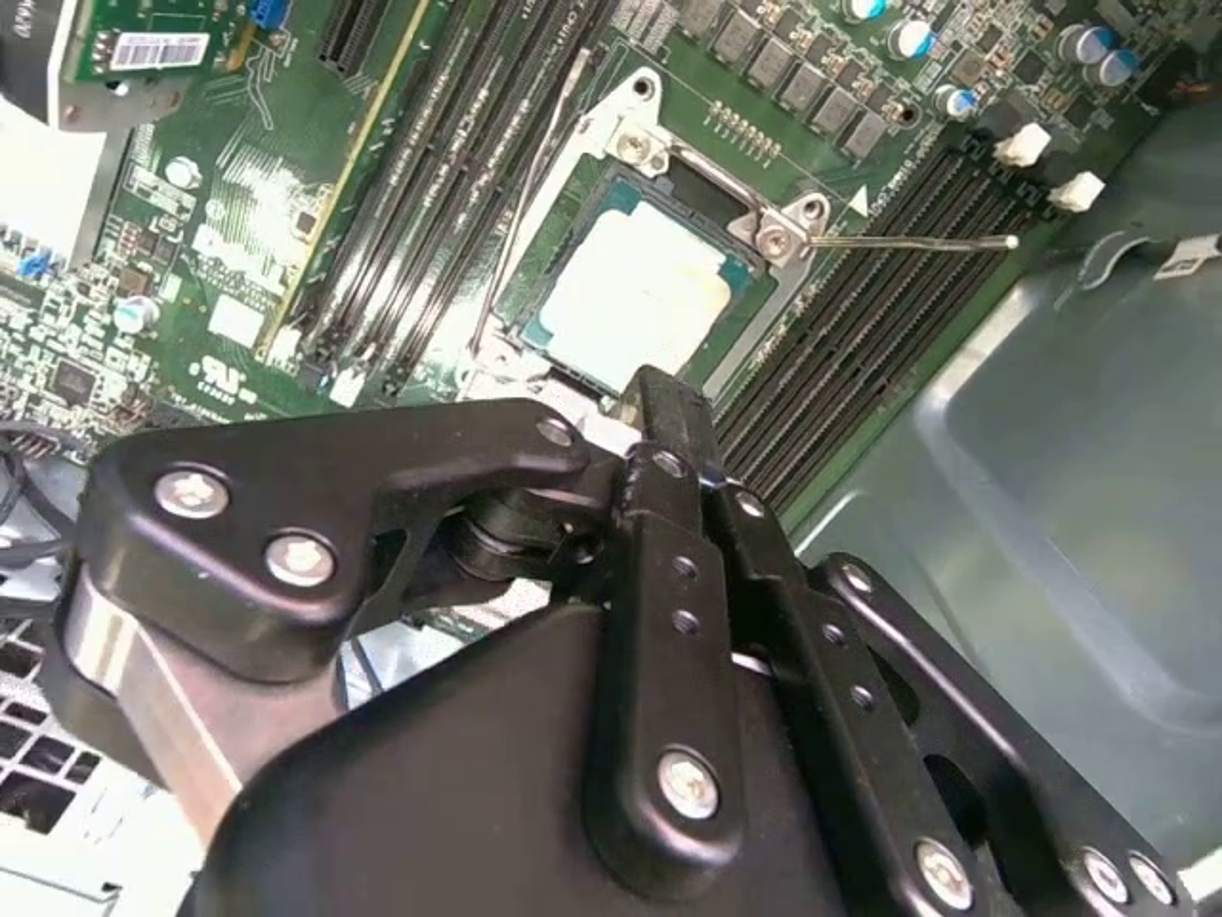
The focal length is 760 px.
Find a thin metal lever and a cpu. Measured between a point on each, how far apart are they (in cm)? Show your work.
Thin metal lever: at (917, 245), depth ~ 20.8 cm
Cpu: at (640, 291), depth ~ 21.2 cm
Difference in the image plane ~ 7.7 cm
Depth difference = 21.2 - 20.8 = 0.4 cm
Distance = sqrt(difference in the image plane**2 + depth difference**2) = sqrt(7.7**2 + 0.4**2) = 7.7 cm
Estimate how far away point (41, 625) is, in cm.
26.5
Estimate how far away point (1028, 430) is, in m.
0.20
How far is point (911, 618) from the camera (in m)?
0.12
